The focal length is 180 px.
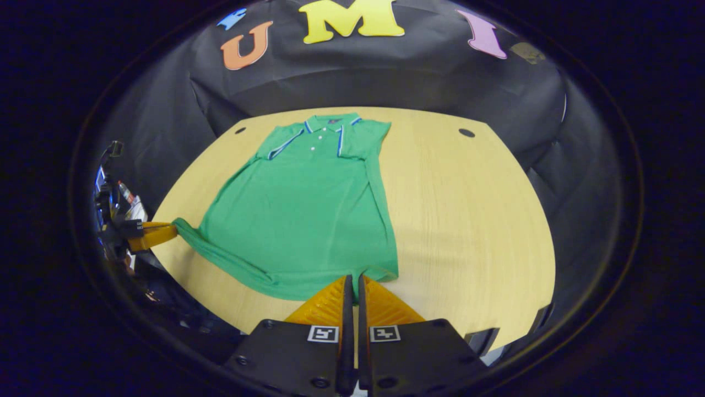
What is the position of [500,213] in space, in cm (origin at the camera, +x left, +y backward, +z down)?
(-27.4, -24.4, 2.1)

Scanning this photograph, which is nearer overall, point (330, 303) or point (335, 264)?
point (330, 303)

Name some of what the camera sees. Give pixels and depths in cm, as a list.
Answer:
- shirt (308, 215): 28.1 cm

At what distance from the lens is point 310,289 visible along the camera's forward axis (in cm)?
20.0

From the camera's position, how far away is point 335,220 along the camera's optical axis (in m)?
0.27

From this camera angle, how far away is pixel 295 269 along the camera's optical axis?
0.736 ft

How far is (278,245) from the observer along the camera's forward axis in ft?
0.82

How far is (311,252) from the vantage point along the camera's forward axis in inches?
9.44

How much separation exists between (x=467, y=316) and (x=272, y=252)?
305 millimetres

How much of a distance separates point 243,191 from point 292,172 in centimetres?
12.1

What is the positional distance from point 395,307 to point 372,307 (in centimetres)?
1.4

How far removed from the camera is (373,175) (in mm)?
321

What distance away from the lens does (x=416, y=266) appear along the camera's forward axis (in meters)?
0.21

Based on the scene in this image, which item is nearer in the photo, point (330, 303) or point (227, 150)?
point (330, 303)

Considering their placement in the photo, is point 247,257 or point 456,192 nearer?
point 247,257

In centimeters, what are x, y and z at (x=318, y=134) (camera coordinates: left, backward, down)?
(9.9, -44.7, -21.5)

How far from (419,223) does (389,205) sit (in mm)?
58

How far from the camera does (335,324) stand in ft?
0.23
